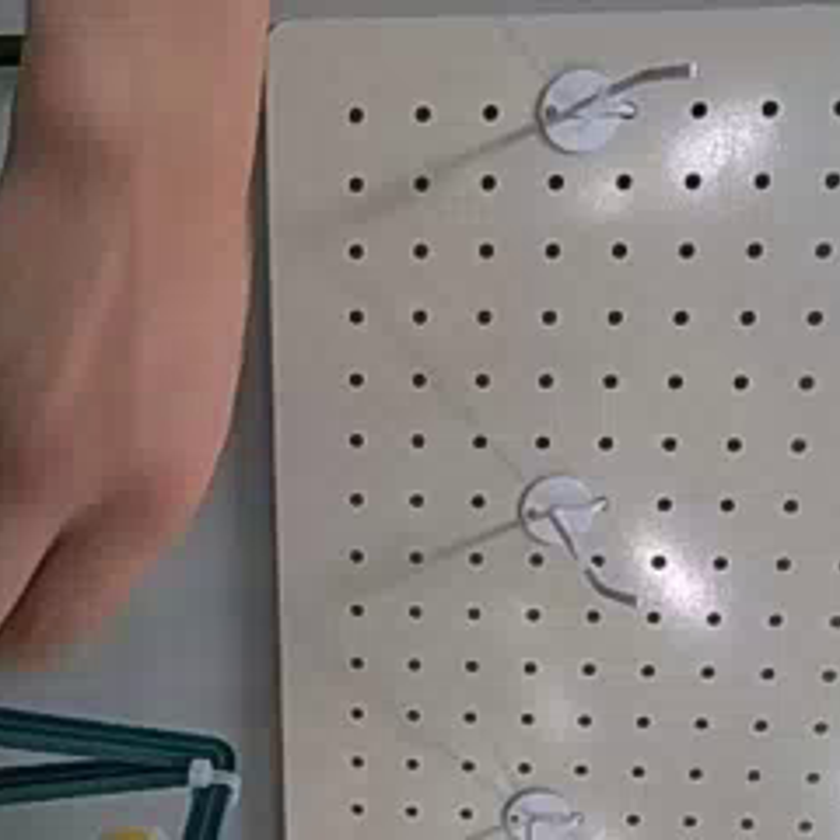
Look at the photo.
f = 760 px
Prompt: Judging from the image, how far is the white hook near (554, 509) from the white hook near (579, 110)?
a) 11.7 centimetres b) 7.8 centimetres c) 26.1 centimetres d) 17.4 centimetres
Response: d

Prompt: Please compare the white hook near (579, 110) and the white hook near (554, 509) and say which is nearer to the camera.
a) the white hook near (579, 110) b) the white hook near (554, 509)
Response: a

